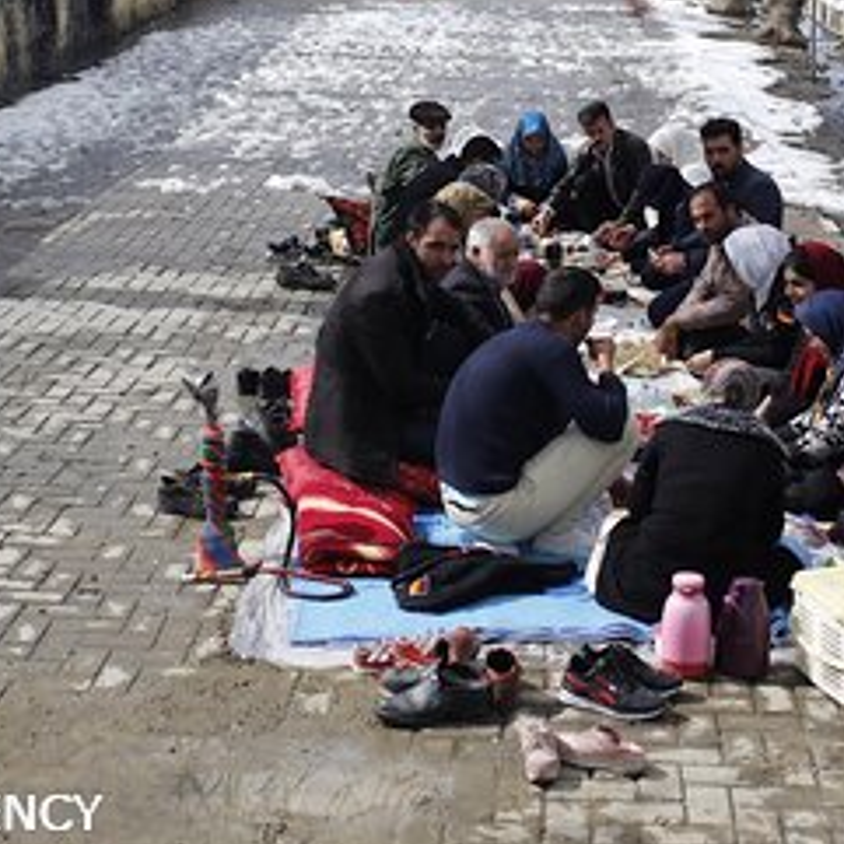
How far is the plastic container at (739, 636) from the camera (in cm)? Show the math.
Opposite edges: (744, 577), (744, 682)
True span ≈ 32.5 cm
Apparent span = 682 − 577 = 105 px
Focal length ≈ 1900 px
Distance from the camera = focal length × true span / apparent span = 1900 × 32.5 / 105 = 588.1 cm
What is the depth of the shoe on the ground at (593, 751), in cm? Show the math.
Opposite edges: (551, 741), (646, 755)
True span ≈ 26.8 cm
Apparent span = √((646 − 551)² + (755 − 741)²) = 96 px
Distance from the camera = focal length × true span / apparent span = 1900 × 26.8 / 96 = 530.4 cm
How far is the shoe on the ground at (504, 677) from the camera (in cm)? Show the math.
Opposite edges: (498, 646), (508, 716)
True span ≈ 21.2 cm
Apparent span = √((508 − 498)² + (716 − 646)²) = 71 px
Distance from the camera = focal length × true span / apparent span = 1900 × 21.2 / 71 = 567.3 cm
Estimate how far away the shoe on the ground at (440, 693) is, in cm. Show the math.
Opposite edges: (374, 706), (492, 692)
True span ≈ 34.5 cm
Apparent span = √((492 − 374)² + (706 − 692)²) = 119 px
Distance from the camera = focal length × true span / apparent span = 1900 × 34.5 / 119 = 550.8 cm
